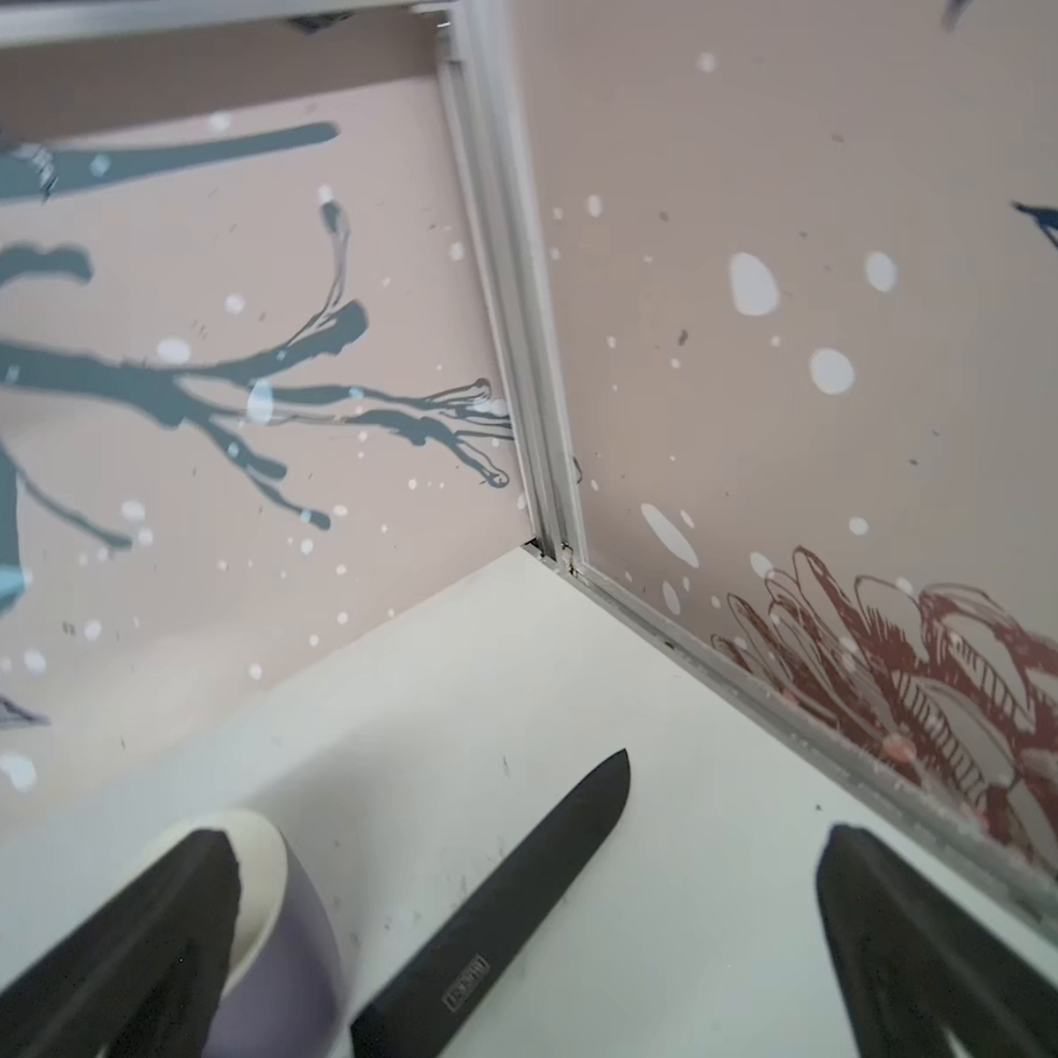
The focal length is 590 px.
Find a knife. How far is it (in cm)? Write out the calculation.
Location: (416, 1016)
Edge pixels: (475, 890), (527, 939)
Apparent size = √((527 − 475)² + (939 − 890)²) = 71 px
True size ≈ 3.4 cm
Distance from the camera = focal length × true size / apparent size = 590 × 3.4 / 71 = 28.3 cm
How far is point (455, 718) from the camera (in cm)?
43.6
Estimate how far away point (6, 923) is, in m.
0.378
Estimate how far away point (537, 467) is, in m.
0.543
